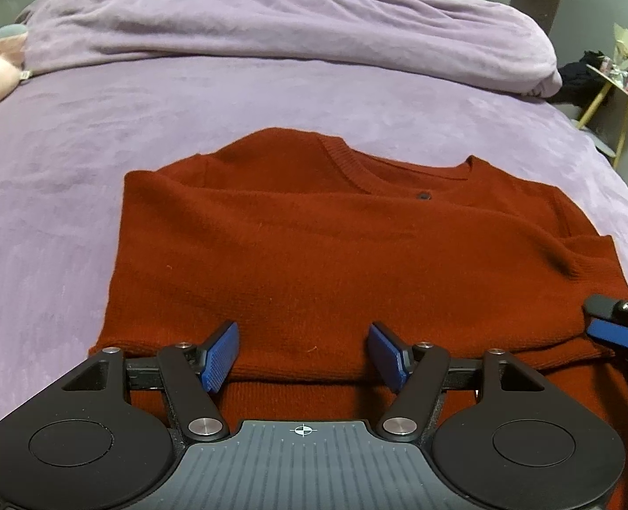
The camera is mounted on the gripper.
how far away is the point at (378, 277) from the camera in this shot
Tell me briefly.
The depth of the point at (378, 277) is 18.4 centimetres.

Which object has the greater depth, the point at (294, 1) or the point at (93, 166)? Use a full sentence.
Of the point at (294, 1) and the point at (93, 166), the one sitting further away is the point at (294, 1).

Is the distance from the camera to the point at (264, 425) greater than the distance to the point at (51, 224)? Yes or no?
no

The point at (528, 333) is it farther from camera than the point at (243, 106)? Yes or no?
no

What's the 3D distance the point at (264, 425) to the point at (93, 166)? Use a full sentence.
Measured point to point, the point at (264, 425) and the point at (93, 166) are 31.2 centimetres apart.

